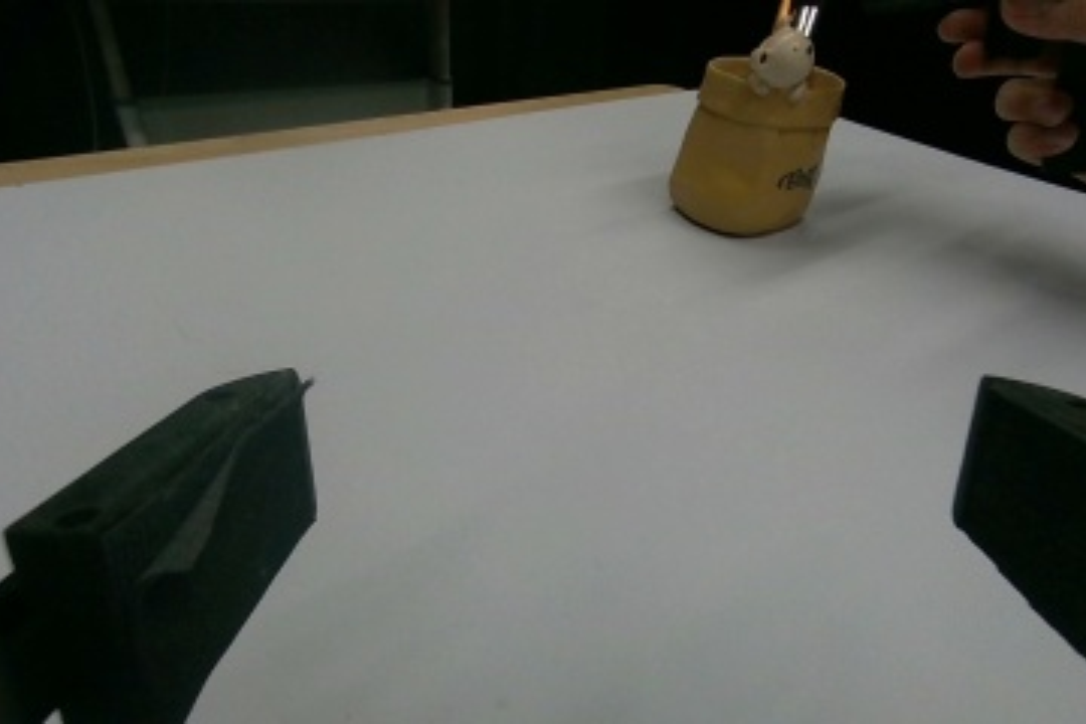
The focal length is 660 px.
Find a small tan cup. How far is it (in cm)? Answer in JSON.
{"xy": [752, 158], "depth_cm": 33.3}
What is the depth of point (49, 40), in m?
1.305
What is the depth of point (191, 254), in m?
0.293
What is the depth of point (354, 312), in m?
0.268
